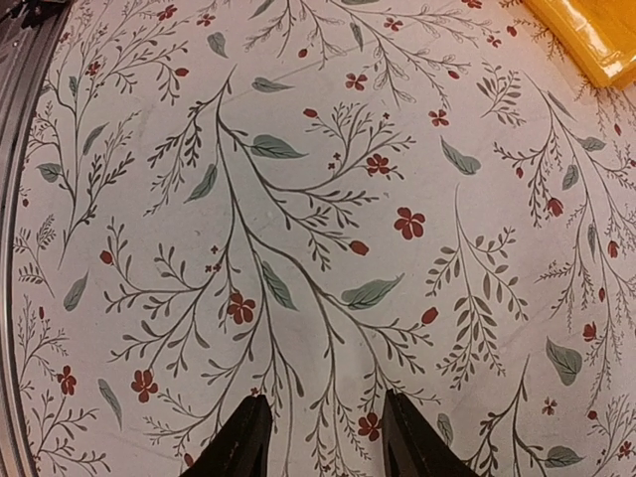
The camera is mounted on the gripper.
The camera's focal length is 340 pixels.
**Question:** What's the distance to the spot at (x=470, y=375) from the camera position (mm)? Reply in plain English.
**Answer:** The distance between the lens and the spot at (x=470, y=375) is 150 mm.

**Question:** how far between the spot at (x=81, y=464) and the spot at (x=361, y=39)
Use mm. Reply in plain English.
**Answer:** As the crow flies, the spot at (x=81, y=464) to the spot at (x=361, y=39) is 336 mm.

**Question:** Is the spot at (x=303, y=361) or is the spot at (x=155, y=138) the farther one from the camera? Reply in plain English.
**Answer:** Of the spot at (x=303, y=361) and the spot at (x=155, y=138), the one farther from the camera is the spot at (x=155, y=138).

